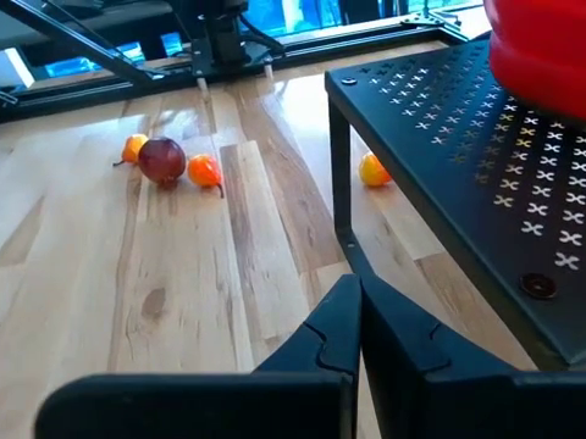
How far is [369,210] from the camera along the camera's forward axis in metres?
0.35

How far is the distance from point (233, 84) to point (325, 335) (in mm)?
625

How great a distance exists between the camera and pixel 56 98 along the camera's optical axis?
25.24 inches

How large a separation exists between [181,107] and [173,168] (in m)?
0.22

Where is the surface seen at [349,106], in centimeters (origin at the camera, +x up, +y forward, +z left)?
(6.3, 21.9, -3.2)

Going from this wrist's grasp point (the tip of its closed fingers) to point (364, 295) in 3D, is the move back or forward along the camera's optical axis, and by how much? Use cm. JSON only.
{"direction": "back", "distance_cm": 1.8}

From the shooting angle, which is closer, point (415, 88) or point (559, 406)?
point (559, 406)

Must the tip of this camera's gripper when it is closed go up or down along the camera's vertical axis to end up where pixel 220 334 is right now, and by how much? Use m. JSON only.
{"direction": "down", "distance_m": 0.060}

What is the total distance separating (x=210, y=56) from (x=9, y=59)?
0.34 metres

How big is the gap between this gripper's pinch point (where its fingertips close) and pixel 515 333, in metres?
0.05

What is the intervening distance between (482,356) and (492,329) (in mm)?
215

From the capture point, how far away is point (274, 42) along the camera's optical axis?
2.181ft

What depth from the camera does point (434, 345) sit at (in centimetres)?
6.4

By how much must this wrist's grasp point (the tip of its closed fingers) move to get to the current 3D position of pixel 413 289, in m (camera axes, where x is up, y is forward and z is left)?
(-0.032, 0.172, -0.067)

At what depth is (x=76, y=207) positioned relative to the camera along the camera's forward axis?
0.43 metres

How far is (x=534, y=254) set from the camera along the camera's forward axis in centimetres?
11.7

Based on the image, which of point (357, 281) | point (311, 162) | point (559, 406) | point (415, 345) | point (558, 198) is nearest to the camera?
point (559, 406)

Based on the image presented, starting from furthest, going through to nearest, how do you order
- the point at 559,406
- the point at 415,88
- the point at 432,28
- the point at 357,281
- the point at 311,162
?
the point at 432,28, the point at 311,162, the point at 415,88, the point at 357,281, the point at 559,406

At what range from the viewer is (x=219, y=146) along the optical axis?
0.49 m

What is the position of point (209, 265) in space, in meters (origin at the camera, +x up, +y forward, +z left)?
(-0.037, 0.332, 0.067)

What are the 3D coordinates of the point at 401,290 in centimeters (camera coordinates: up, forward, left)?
(-5.1, 28.1, -7.8)

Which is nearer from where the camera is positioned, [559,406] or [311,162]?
[559,406]

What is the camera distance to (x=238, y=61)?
2.124 feet

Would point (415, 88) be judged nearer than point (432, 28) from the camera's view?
Yes

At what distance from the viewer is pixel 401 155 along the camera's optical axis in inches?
6.73

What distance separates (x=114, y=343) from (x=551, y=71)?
0.993ft

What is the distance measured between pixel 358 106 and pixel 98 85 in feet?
1.94
